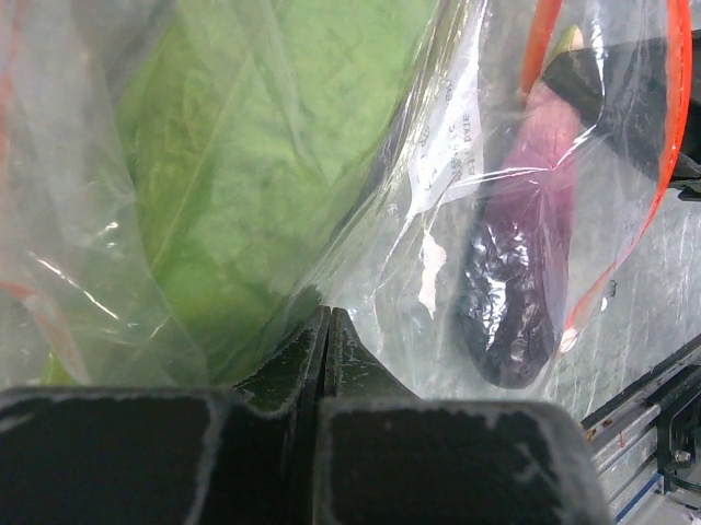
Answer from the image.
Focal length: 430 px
Checking: how far is the point at <131, 202> from my camera right now? 0.125 meters
Where along the depth axis is the point at <184, 248>, counting from the camera? 0.134 meters
Give me the direct distance from the point at <131, 202> to the point at <403, 15>. 0.134 meters
What distance is the point at <221, 21> from the camera at? 0.136 meters
